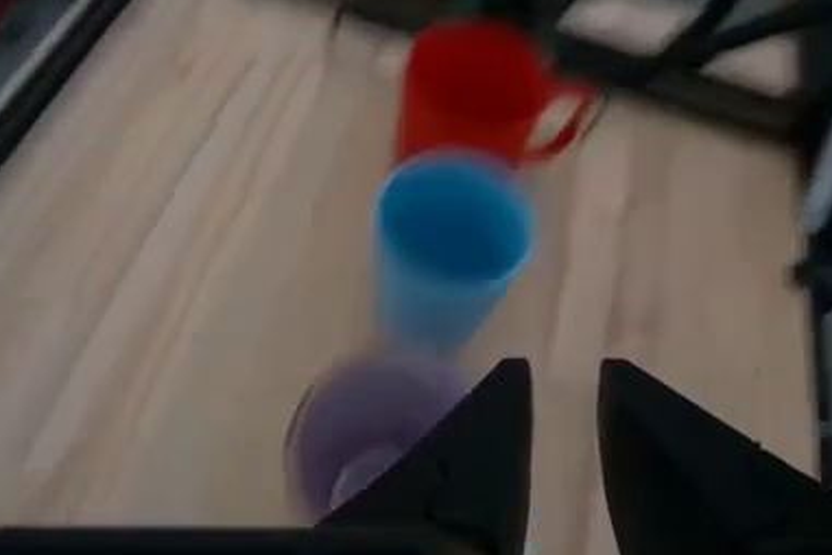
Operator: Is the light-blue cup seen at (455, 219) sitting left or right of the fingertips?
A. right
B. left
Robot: B. left
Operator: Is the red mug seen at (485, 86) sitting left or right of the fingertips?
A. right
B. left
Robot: B. left
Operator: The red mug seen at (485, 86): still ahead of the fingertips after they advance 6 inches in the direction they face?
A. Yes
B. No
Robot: A. Yes
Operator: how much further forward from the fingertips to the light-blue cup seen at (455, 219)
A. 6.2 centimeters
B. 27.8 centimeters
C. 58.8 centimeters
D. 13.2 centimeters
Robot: B. 27.8 centimeters
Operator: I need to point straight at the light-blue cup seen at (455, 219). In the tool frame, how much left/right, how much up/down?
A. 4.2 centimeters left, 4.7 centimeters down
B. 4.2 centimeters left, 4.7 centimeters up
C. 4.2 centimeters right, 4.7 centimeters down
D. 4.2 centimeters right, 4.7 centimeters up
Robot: A. 4.2 centimeters left, 4.7 centimeters down
